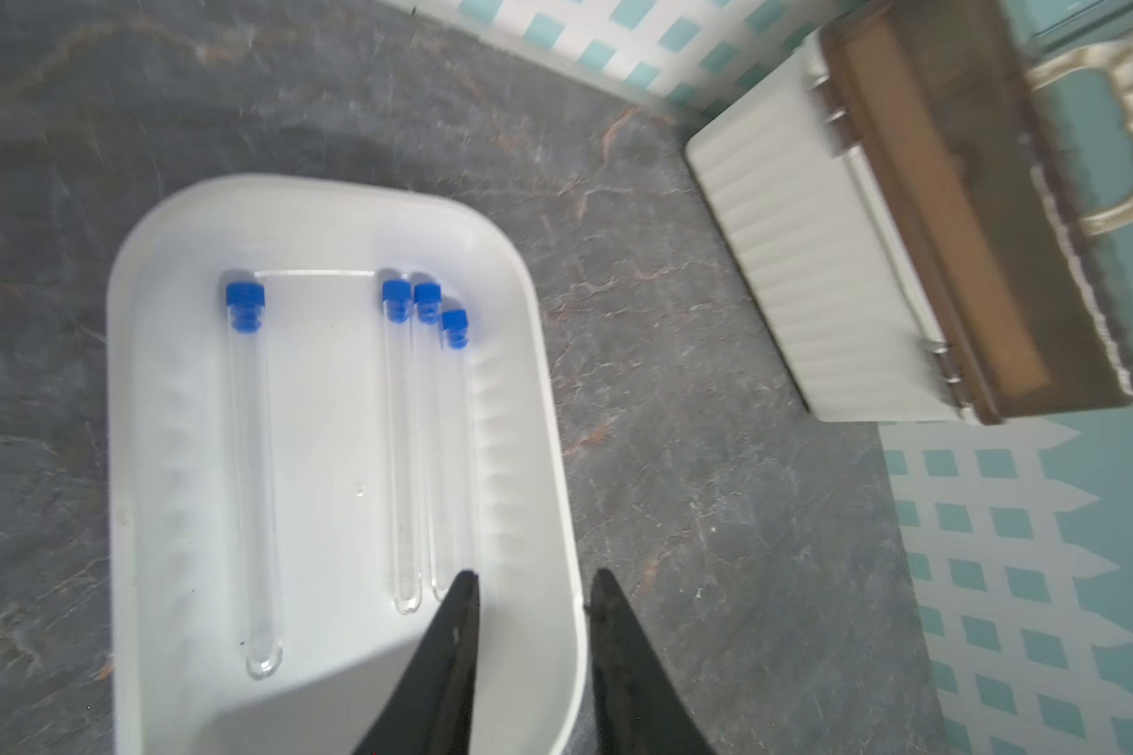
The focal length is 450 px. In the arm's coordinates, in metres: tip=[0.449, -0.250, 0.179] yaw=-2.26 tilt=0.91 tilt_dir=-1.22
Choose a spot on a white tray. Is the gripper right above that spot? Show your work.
White tray: pixel (329, 221)
Going straight down, the gripper lands at: (357, 533)
Offset right in the picture: about -0.037 m
Offset up in the picture: about 0.124 m
Picture right, in the arm's axes = (cos(yaw), sin(yaw)) = (cos(-2.26), sin(-2.26)) = (-0.636, -0.772)
Picture up, in the arm's axes = (-sin(yaw), cos(yaw)) = (0.772, -0.636)
Move = offset right * picture right + offset up * picture up = -0.037 * (-0.636, -0.772) + 0.124 * (0.772, -0.636) = (0.119, -0.050) m
Target = tip + move = (0.449, -0.250) + (0.119, -0.050) = (0.568, -0.300) m
Length of the move = sqrt(0.119^2 + (-0.050)^2) = 0.129 m
Lined up (within 0.02 m)? 0.129 >= 0.02, so no
